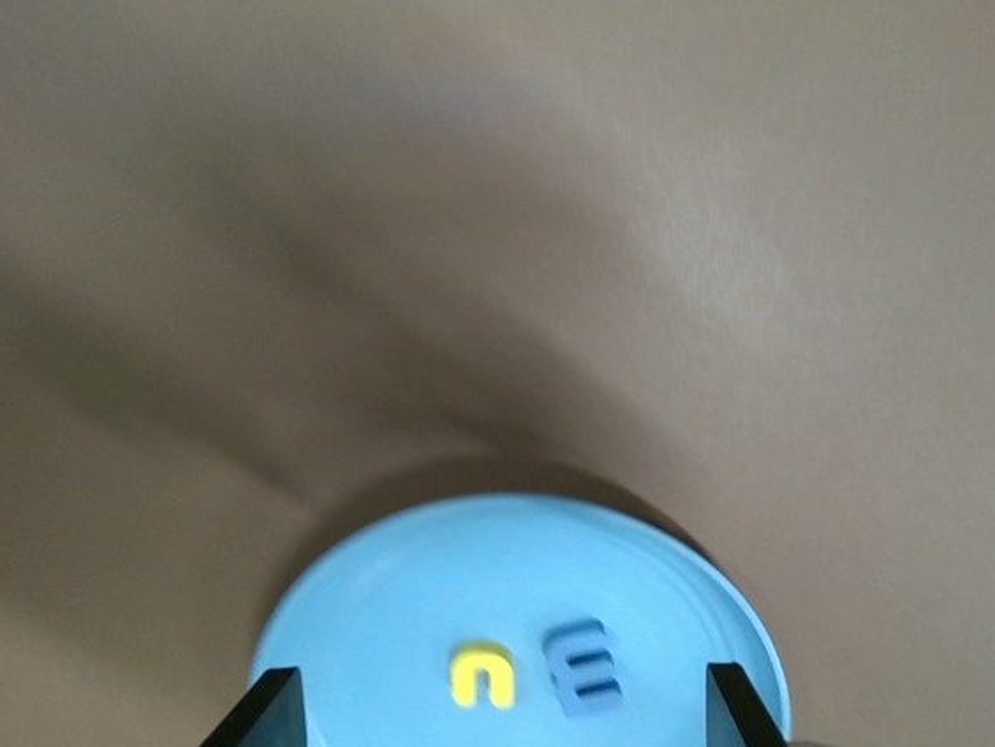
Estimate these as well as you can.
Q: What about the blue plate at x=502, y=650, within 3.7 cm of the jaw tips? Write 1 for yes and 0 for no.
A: 0
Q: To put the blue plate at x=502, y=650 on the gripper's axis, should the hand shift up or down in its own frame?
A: down
